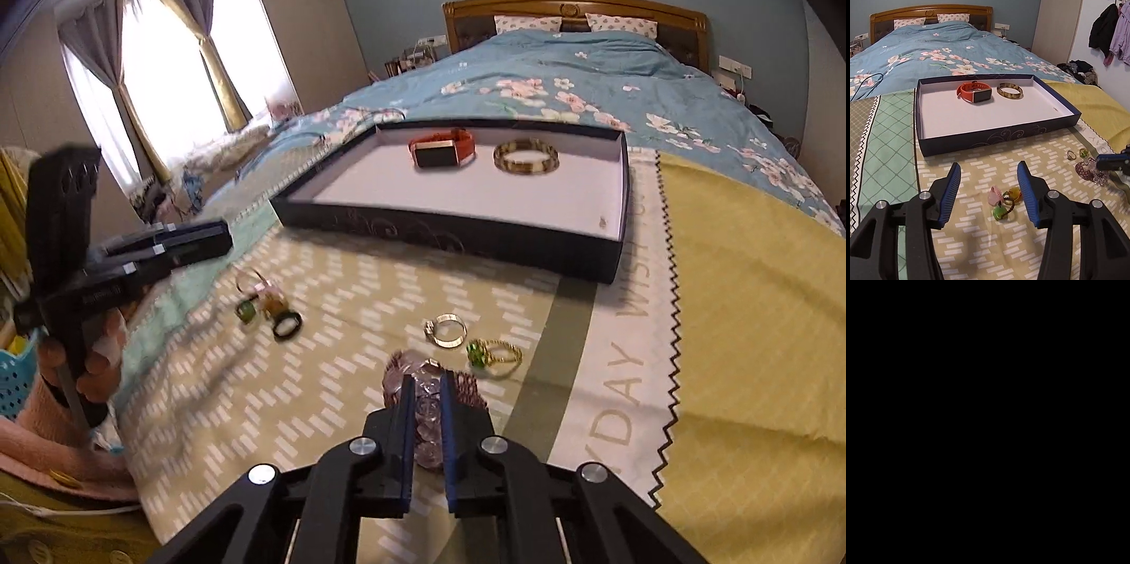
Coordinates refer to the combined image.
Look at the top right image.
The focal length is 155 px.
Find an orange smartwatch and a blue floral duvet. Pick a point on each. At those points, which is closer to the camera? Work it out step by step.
Orange smartwatch: at (974, 91), depth ≈ 28.7 cm
Blue floral duvet: at (937, 49), depth ≈ 78.9 cm
Depths: 28.7 < 78.9
Closer to the camera: orange smartwatch
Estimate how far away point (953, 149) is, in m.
0.20
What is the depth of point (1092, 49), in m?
1.39
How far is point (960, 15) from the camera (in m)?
1.63
